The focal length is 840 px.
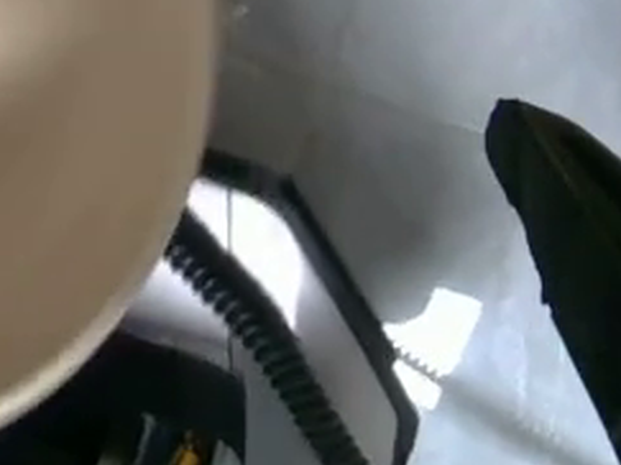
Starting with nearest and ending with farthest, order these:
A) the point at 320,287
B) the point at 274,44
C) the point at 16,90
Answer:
the point at 16,90 < the point at 320,287 < the point at 274,44

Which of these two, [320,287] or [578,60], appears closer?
[320,287]

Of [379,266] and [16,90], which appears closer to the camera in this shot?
[16,90]

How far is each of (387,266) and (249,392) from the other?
264 millimetres

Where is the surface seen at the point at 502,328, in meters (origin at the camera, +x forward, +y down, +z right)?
(0.722, 0.073, 0.144)

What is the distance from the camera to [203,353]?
456 mm

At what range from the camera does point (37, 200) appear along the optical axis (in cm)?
15.9

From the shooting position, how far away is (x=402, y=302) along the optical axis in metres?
0.713

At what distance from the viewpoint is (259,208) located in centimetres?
44.0

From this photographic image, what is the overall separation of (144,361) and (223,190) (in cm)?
10.7

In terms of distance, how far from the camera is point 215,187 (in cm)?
43.3

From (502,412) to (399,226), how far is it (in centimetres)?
17.9

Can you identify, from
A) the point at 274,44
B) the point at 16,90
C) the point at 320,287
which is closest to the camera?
the point at 16,90

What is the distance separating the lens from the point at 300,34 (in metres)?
0.646

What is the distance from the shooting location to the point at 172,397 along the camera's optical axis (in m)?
0.473

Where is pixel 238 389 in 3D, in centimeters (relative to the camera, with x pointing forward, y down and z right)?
(46.4, 8.4, -4.0)

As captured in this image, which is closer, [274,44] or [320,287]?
[320,287]

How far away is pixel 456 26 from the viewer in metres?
0.647

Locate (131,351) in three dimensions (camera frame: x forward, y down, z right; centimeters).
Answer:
(45.8, 6.5, -9.8)

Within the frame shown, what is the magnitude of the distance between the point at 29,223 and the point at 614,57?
1.907 ft

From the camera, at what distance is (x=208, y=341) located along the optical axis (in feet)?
1.485

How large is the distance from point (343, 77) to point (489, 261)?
0.599ft

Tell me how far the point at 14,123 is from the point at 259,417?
33.1 cm
